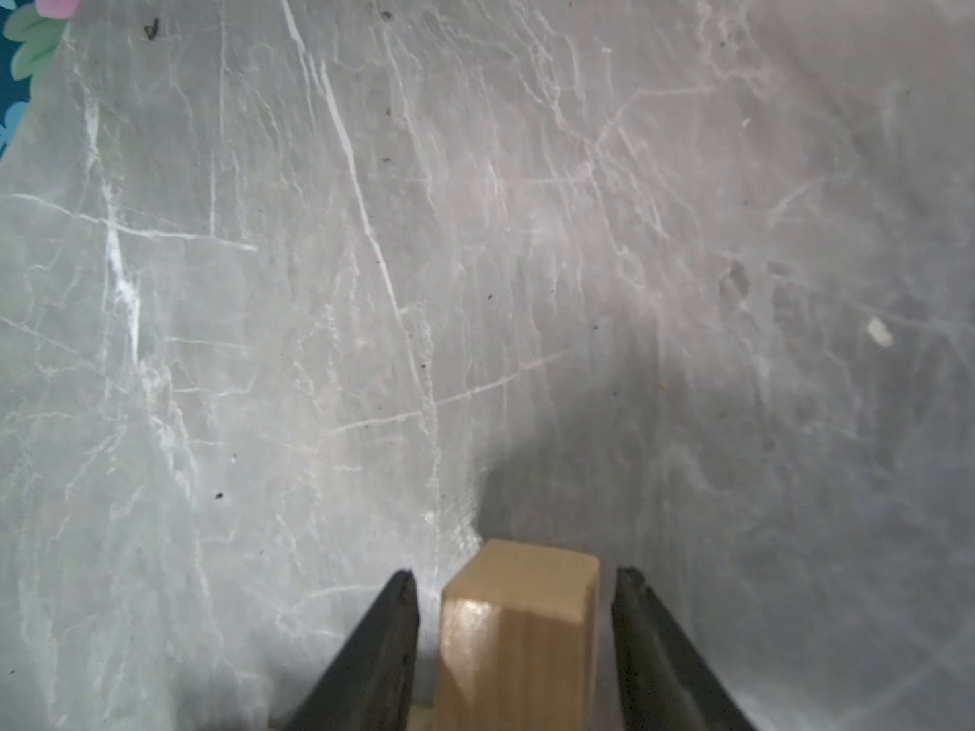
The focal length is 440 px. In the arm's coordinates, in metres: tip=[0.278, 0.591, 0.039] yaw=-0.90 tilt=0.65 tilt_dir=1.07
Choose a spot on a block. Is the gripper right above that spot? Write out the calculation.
Block: pixel (516, 643)
Where the gripper would land: (504, 595)
Offset right in the image: about 0.004 m
Offset up in the image: about -0.005 m
Image right, in the arm's axes = (cos(yaw), sin(yaw)) = (cos(-0.90), sin(-0.90)) = (0.622, -0.783)
Image up, in the arm's axes = (-sin(yaw), cos(yaw)) = (0.783, 0.622)
Move = offset right * image right + offset up * image up = 0.004 * (0.622, -0.783) + (-0.005) * (0.783, 0.622) = (-0.001, -0.006) m
Goal = tip + move = (0.278, 0.591) + (-0.001, -0.006) = (0.277, 0.585) m
Length of the move = sqrt((-0.001)^2 + (-0.006)^2) = 0.006 m
Lined up (within 0.02 m)? 0.006 < 0.02, so yes
